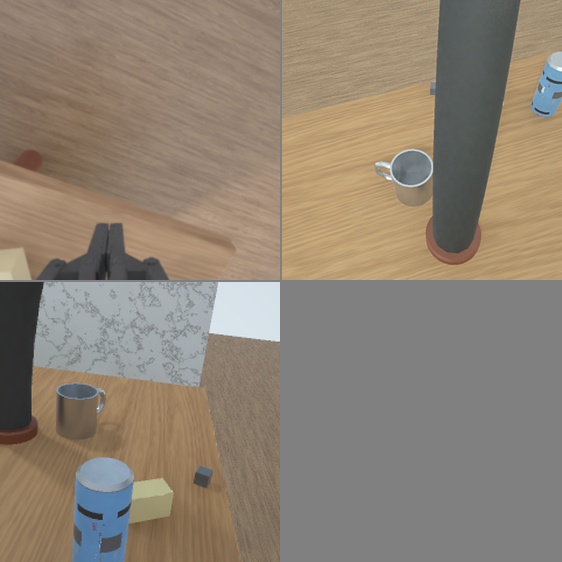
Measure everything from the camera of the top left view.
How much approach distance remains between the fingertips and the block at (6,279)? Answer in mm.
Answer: around 100 millimeters
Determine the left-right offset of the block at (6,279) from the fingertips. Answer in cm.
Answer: 12.1 centimeters left
